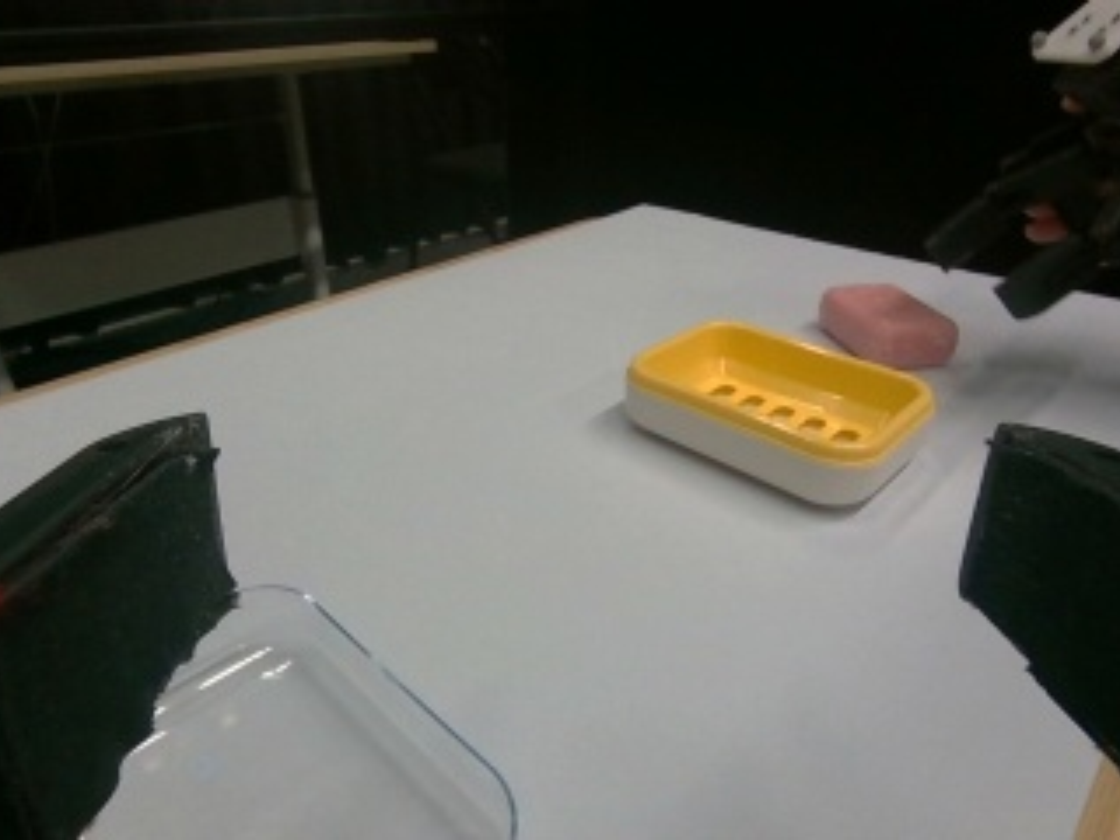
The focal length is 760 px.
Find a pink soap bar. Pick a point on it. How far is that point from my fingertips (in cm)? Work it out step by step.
Where the fingertips would meet: at (586, 471), depth ≈ 11.4 cm
Pink soap bar: at (883, 323), depth ≈ 44.7 cm
Ahead = object depth - fingertip depth = 44.7 - 11.4 = 33.3 cm
Right of the fingertips ≈ 20.4 cm
Down from the fingertips ≈ -6.5 cm
Total distance = √(ahead² + right² + down²) = √(33.3² + 20.4² + (-6.5)²) = 39.6 cm
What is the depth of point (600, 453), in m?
0.38
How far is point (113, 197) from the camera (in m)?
2.02
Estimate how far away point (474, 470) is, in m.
0.37
